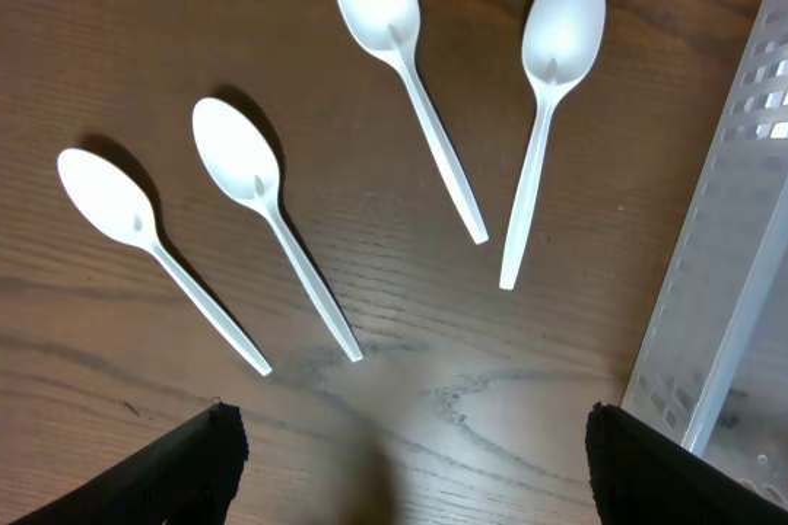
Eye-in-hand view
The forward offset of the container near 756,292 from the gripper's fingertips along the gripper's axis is 0.084 metres.
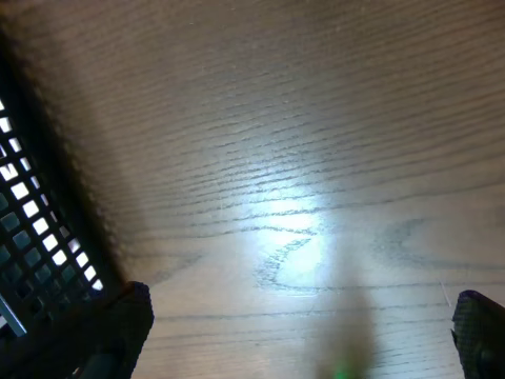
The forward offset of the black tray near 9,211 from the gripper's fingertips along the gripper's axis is 0.094 metres.
